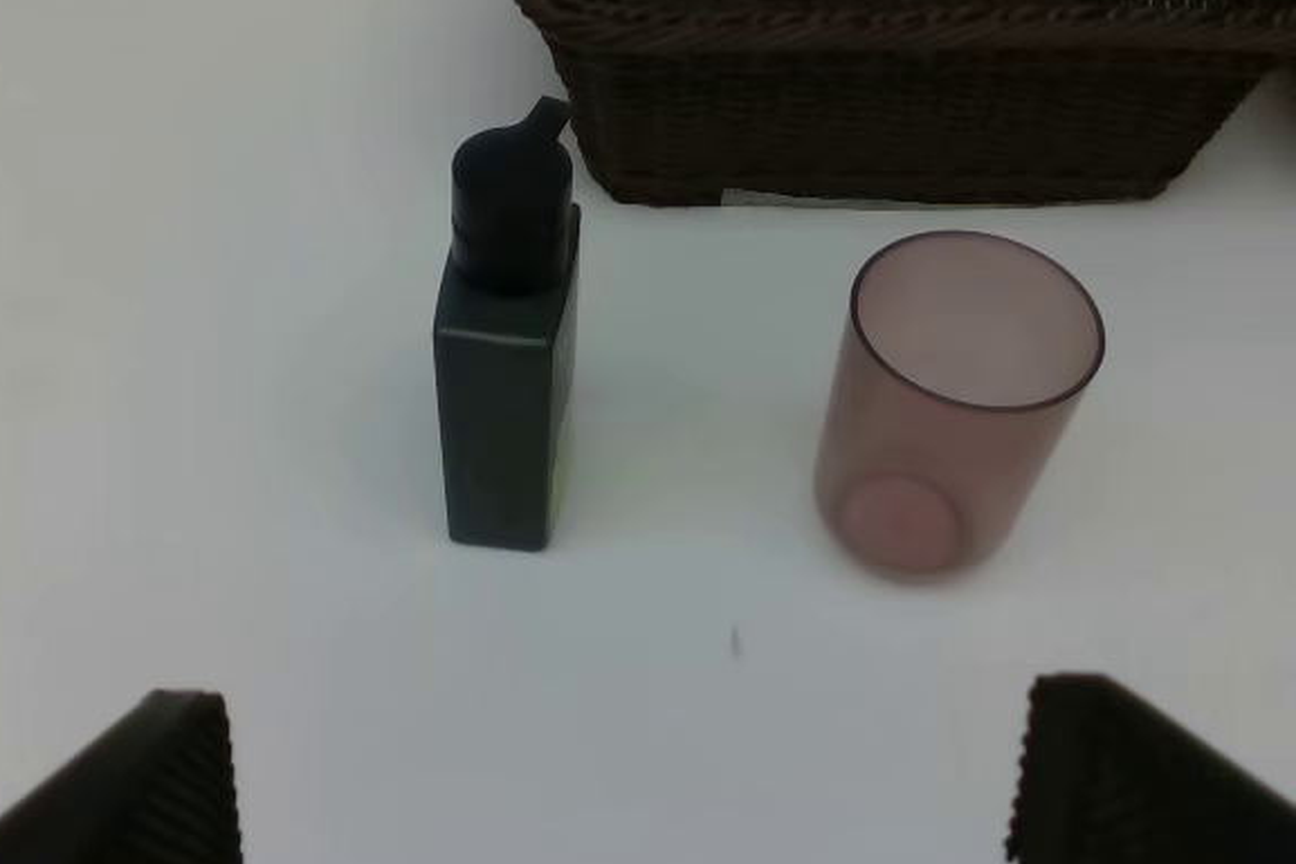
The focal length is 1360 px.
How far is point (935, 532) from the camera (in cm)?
40.9
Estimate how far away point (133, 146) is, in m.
0.566
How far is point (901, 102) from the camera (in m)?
0.497
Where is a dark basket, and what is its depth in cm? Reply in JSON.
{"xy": [928, 25], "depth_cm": 46.2}
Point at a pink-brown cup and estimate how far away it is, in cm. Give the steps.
Location: (973, 342)
Edge pixels: (851, 553), (1019, 246)
Size in the image = sqrt((1019 - 851)^2 + (553 - 246)^2) = 350 px
Physical size ≈ 10.8 cm
Distance from the camera = focal length * physical size / size in the image = 1360 * 10.8 / 350 = 42.0 cm
